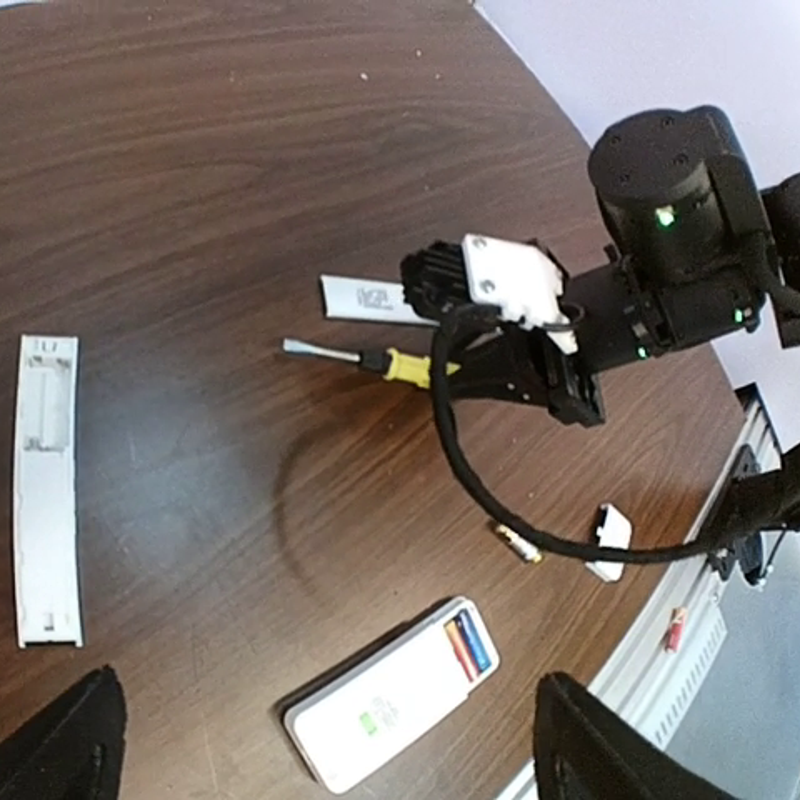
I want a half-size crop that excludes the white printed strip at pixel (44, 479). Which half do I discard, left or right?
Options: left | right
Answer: left
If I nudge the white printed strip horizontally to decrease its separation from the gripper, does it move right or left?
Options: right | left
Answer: right
